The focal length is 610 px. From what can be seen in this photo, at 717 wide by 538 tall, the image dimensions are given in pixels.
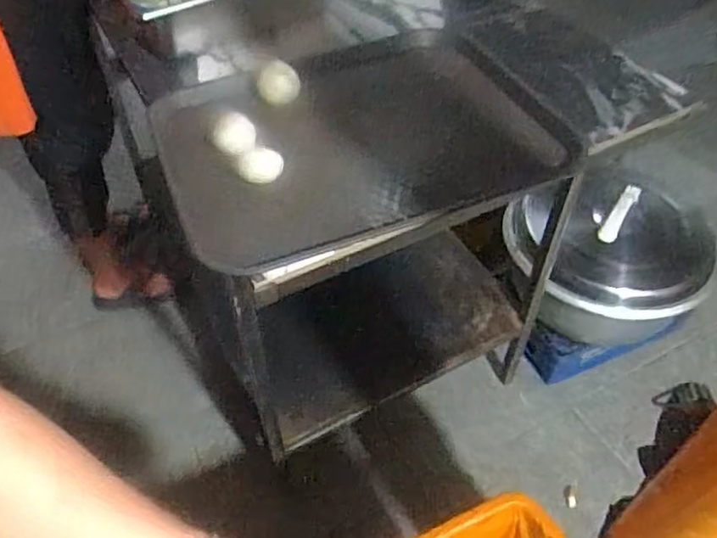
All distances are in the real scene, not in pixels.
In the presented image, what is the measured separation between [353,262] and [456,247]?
0.891 m

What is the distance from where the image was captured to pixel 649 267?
4.360ft

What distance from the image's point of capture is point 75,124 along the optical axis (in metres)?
1.497

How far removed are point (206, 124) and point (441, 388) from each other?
0.964m

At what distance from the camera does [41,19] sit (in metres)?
1.193

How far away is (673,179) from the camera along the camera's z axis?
1.939m

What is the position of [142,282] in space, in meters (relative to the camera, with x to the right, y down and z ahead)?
(-0.628, 0.038, 1.736)

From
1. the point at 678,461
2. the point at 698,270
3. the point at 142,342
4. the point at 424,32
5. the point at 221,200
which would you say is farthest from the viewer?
the point at 142,342

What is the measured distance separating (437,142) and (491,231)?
2.260 feet

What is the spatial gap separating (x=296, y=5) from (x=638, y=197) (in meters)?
0.879

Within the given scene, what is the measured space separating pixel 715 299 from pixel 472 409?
2.618 ft

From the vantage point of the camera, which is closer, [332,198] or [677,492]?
[677,492]

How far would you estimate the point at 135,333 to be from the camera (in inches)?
68.22

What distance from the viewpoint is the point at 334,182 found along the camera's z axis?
0.857 meters

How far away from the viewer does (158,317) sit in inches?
67.85

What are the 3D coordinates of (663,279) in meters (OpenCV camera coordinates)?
(0.634, 0.022, 1.324)

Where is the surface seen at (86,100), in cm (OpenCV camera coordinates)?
(-65.0, -40.2, 141.3)

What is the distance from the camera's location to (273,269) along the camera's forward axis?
1.930ft

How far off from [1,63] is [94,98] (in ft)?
1.064

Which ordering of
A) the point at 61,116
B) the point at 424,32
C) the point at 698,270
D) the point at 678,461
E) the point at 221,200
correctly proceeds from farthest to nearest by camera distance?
the point at 61,116 → the point at 698,270 → the point at 424,32 → the point at 221,200 → the point at 678,461

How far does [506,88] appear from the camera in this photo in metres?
0.804

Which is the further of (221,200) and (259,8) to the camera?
(259,8)

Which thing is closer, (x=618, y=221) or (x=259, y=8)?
(x=259, y=8)
